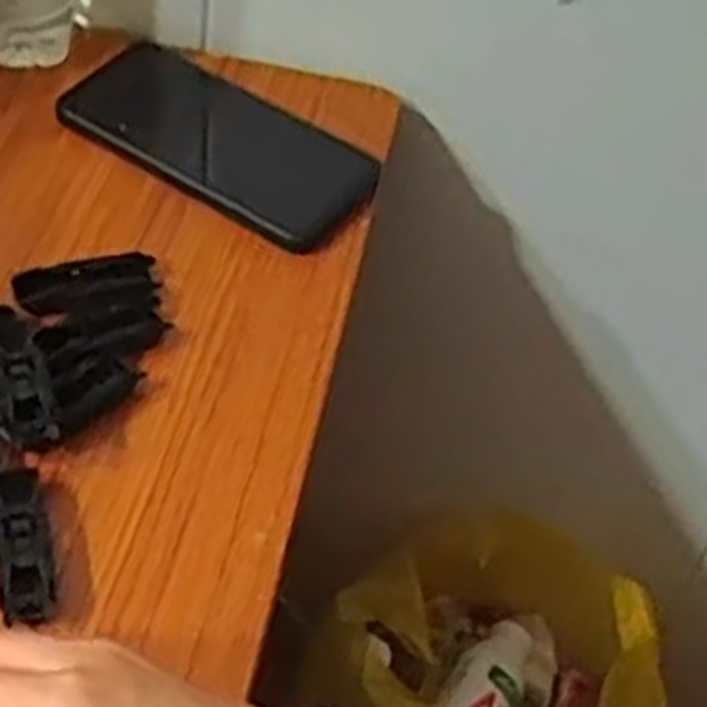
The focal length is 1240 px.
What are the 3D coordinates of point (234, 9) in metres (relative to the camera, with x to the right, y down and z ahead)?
(-0.071, -0.205, 0.737)

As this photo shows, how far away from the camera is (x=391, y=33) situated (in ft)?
2.793

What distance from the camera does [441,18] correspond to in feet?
2.630

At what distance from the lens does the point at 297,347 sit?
0.572m

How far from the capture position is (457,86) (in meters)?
0.874

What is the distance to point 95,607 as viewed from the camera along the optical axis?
1.550ft

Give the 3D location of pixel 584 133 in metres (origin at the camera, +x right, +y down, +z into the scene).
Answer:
(0.158, -0.153, 0.882)

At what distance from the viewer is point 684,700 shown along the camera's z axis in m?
1.066

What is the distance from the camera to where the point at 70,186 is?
2.083ft

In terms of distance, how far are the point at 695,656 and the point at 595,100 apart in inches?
18.58

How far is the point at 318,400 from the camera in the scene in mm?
555

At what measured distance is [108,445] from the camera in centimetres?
52.2

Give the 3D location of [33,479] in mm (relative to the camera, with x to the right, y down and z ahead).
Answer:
(-131, 51, 497)

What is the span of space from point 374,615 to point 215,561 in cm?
44.8
